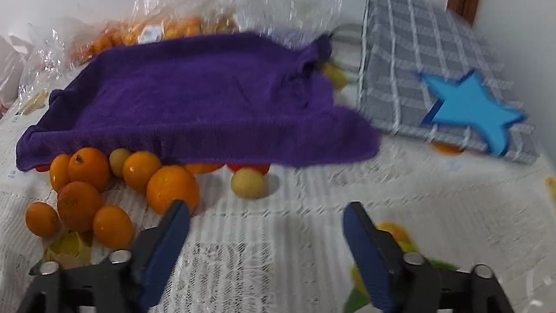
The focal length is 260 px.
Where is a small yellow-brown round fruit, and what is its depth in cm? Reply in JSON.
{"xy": [247, 184], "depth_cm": 19.2}
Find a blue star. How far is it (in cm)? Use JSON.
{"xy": [465, 103], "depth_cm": 23.7}
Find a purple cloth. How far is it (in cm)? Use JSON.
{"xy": [235, 97], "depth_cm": 28.5}
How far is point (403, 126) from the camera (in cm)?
22.2
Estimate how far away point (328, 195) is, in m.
0.195
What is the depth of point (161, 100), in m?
0.294
